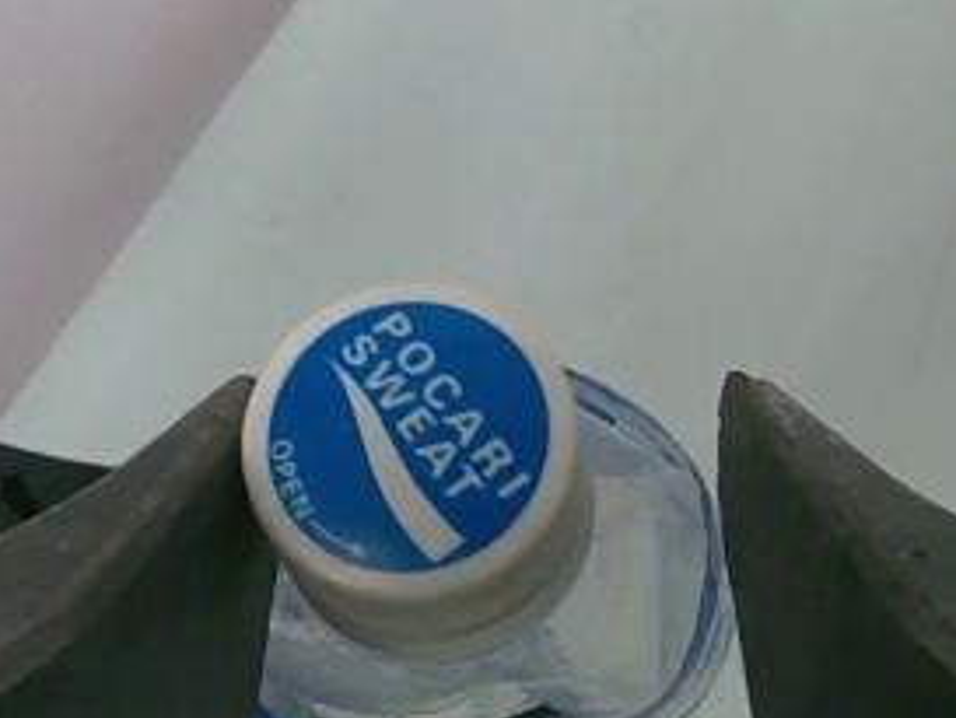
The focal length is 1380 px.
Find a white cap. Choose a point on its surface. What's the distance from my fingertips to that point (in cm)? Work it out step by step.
Where the fingertips would meet: pixel (498, 411), depth ≈ 14.9 cm
White cap: pixel (418, 492), depth ≈ 11.8 cm
Forward = object depth - fingertip depth = 11.8 - 14.9 = -3.1 cm
Right of the fingertips ≈ -0.7 cm
Down from the fingertips ≈ 0.4 cm
Straight-line distance = sqrt(forward^2 + right^2 + down^2) = sqrt((-3.1)^2 + (-0.7)^2 + 0.4^2) = 3.2 cm
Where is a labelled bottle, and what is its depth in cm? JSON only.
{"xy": [488, 530], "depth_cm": 11.6}
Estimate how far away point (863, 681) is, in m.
0.093
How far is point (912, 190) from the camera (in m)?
0.479
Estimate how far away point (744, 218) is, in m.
0.514
